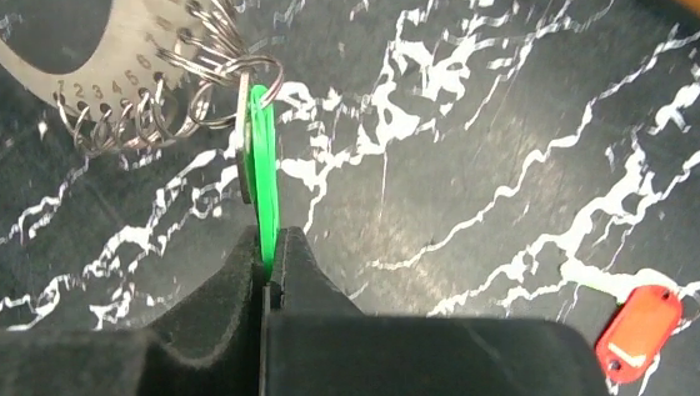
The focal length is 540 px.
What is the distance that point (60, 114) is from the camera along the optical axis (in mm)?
248

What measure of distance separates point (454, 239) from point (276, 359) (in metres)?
0.235

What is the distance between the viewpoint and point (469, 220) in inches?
10.33

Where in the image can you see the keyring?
(133, 44)

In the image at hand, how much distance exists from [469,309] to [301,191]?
0.094 meters

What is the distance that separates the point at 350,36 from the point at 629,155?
0.484 ft

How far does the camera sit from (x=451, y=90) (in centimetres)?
27.1

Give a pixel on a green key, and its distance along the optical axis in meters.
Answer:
[258,164], 0.102 meters

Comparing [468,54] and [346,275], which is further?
[468,54]

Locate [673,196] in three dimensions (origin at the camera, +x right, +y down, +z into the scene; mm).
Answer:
(153, -1, 271)

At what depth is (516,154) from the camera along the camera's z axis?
0.882 ft

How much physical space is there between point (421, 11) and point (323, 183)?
102 mm

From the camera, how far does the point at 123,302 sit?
245 mm

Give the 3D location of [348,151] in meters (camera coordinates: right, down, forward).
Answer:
(-0.002, -0.023, 0.263)

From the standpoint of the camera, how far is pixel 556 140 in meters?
0.271

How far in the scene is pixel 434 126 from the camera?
0.268 meters

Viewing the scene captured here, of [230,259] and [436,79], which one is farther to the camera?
[436,79]

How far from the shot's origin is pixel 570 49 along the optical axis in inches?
10.98

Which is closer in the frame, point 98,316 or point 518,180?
point 98,316
